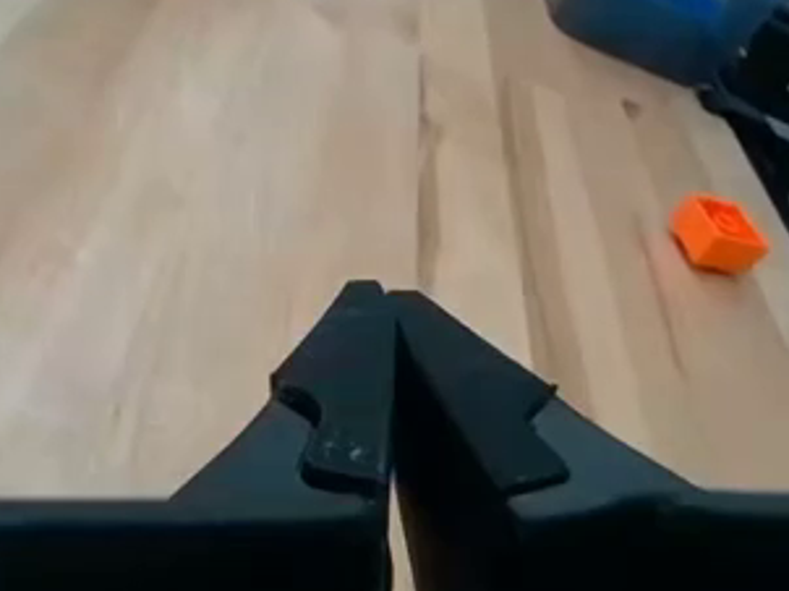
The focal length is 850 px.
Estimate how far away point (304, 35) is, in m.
0.46
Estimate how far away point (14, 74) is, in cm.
33.7
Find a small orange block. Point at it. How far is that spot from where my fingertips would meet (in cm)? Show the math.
Where the fingertips would meet: pixel (378, 337), depth ≈ 11.0 cm
Small orange block: pixel (719, 236), depth ≈ 41.0 cm
Forward = object depth − fingertip depth = 41.0 − 11.0 = 30.0 cm
Right of the fingertips ≈ 19.4 cm
Down from the fingertips ≈ 0.4 cm
Distance = √(forward² + right² + down²) = √(30.0² + 19.4² + 0.4²) = 35.7 cm
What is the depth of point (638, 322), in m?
0.36
